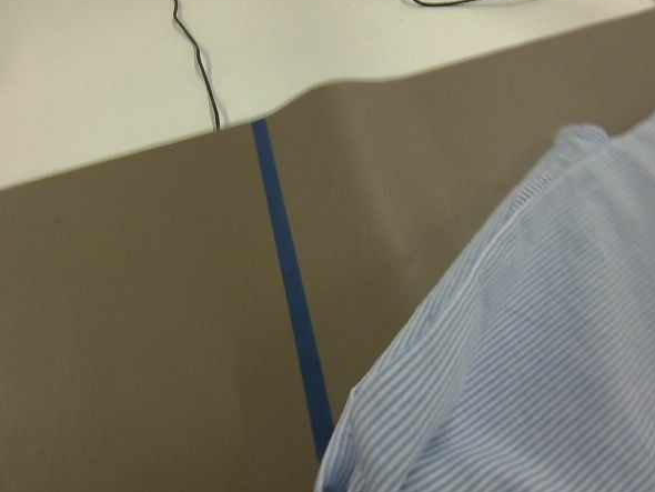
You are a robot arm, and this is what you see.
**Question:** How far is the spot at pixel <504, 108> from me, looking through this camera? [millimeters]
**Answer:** It's about 321 mm away.

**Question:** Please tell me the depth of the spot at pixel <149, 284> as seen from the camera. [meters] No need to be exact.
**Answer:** Approximately 0.29 m.

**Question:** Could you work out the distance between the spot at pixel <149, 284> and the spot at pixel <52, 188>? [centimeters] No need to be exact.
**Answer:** Approximately 11 cm.

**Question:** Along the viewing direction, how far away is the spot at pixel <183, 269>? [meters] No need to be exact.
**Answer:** Looks like 0.29 m.

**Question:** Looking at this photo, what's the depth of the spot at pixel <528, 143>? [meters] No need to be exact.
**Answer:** I'd say 0.30 m.

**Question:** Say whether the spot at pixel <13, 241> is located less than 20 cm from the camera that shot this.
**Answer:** no

